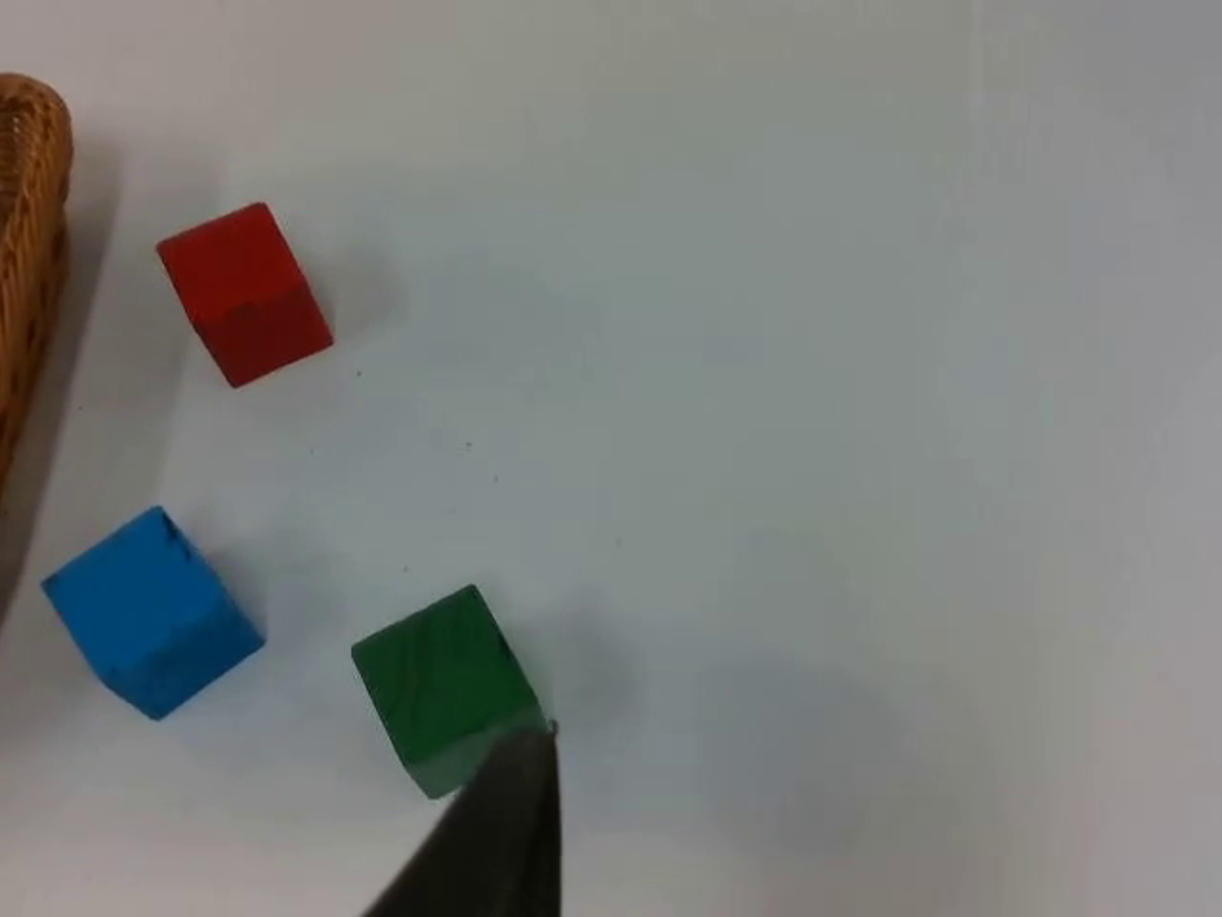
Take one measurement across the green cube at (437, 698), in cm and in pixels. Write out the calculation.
Physical span ≈ 4.8 cm
Edge pixels: (383, 726), (516, 660)
Span in the image = sqrt((516 - 383)^2 + (726 - 660)^2) = 148 px
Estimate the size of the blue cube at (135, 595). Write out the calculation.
Physical span ≈ 6.4 cm
Edge pixels: (99, 545), (202, 687)
Span in the image = sqrt((202 - 99)^2 + (687 - 545)^2) = 175 px
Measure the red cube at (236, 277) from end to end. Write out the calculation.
Physical span ≈ 6.5 cm
Edge pixels: (210, 222), (280, 367)
Span in the image = sqrt((280 - 210)^2 + (367 - 222)^2) = 161 px
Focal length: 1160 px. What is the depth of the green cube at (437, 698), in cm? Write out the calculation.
Distance from the camera = focal length * physical span / span in the image = 1160 * 4.8 / 148 = 37.6 cm
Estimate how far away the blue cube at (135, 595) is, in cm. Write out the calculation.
Distance from the camera = focal length * physical span / span in the image = 1160 * 6.4 / 175 = 42.4 cm
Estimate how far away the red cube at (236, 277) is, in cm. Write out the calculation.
Distance from the camera = focal length * physical span / span in the image = 1160 * 6.5 / 161 = 46.8 cm
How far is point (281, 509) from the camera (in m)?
0.479
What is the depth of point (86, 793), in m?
0.428
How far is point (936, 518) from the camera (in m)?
0.461
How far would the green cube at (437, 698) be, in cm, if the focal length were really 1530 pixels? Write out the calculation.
Distance from the camera = focal length * physical span / span in the image = 1530 * 4.8 / 148 = 49.6 cm
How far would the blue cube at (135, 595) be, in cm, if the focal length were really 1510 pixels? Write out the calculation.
Distance from the camera = focal length * physical span / span in the image = 1510 * 6.4 / 175 = 55.2 cm
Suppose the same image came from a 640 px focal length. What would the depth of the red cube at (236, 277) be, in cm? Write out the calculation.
Distance from the camera = focal length * physical span / span in the image = 640 * 6.5 / 161 = 25.8 cm
